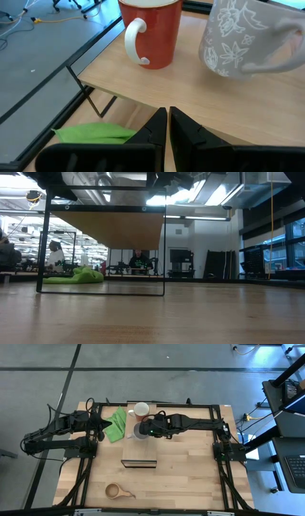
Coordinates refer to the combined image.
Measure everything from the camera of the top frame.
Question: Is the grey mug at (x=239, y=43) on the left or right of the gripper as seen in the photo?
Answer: right

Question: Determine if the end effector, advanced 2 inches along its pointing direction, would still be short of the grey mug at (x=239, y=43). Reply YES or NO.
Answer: YES

